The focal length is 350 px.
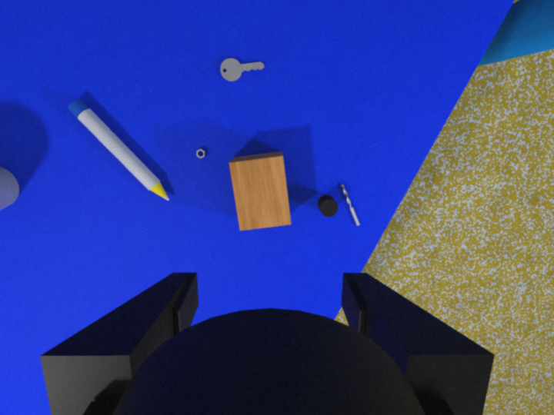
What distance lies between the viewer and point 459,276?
1.14 meters

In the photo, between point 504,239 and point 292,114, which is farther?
point 504,239

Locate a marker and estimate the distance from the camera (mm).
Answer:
(116,147), 391 mm

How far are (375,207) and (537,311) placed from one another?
3.684ft

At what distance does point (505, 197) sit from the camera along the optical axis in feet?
3.52

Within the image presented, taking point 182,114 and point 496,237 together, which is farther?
point 496,237

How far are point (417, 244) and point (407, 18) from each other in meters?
0.86

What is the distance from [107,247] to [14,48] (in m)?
0.24

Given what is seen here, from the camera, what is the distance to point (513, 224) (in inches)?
43.11

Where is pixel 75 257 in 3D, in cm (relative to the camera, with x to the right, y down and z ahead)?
(-25.7, 6.3, 44.3)

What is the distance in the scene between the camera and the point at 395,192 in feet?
1.39

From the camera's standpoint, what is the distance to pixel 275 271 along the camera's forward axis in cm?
45.1

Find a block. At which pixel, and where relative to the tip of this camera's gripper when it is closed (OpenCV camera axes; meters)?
(260, 190), offset (-0.015, -0.052, 0.230)

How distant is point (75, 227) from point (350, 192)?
342mm

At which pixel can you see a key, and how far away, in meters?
[237, 68], 0.383 meters

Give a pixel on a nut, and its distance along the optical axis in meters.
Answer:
(198, 155), 0.407 meters

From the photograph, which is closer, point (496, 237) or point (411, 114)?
point (411, 114)

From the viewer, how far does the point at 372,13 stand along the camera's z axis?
37.3 cm

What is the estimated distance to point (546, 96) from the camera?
995mm

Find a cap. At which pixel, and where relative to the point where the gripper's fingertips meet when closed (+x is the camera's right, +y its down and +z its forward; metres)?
(328, 206), offset (0.062, -0.036, 0.256)

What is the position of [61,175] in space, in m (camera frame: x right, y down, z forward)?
(-0.257, -0.038, 0.415)

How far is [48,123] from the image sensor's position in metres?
0.40
